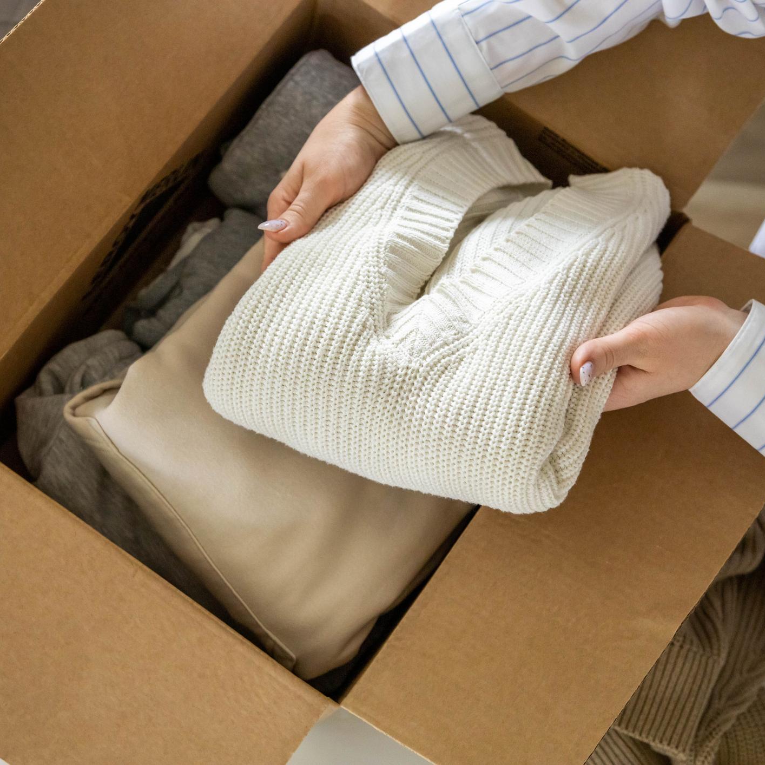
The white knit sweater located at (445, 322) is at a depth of 69.1 cm.
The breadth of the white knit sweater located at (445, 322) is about 32.5 cm.
